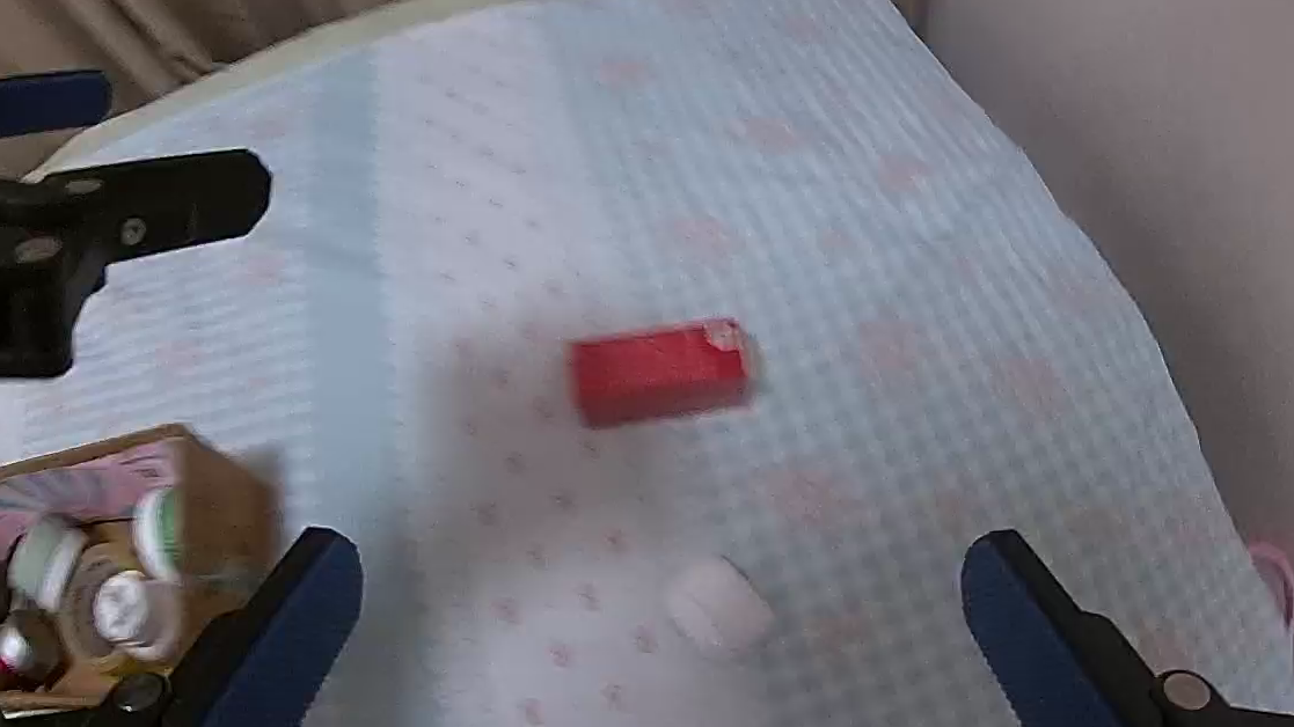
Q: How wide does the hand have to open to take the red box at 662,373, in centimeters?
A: 5 centimeters
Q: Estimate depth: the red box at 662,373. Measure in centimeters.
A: 39 centimeters
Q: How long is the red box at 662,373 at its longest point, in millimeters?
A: 101 millimeters
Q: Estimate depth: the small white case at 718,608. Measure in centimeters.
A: 35 centimeters
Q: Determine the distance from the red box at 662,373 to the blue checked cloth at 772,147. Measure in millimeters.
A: 217 millimeters
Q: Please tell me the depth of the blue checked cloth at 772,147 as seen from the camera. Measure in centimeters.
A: 51 centimeters
